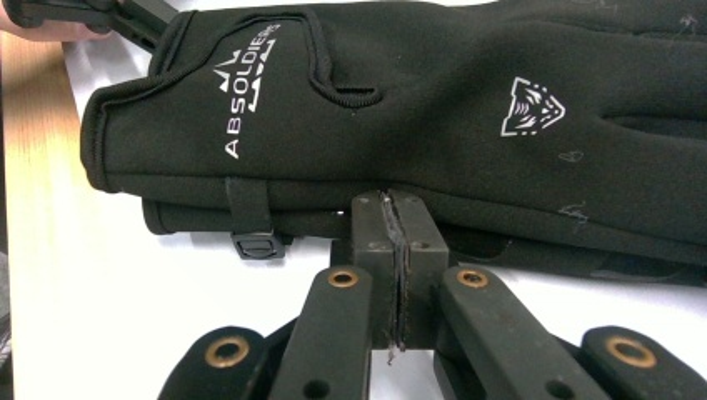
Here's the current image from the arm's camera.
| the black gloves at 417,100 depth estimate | 97 mm. |
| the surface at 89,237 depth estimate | 162 mm. |
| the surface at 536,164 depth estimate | 105 mm. |
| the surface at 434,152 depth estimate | 107 mm. |
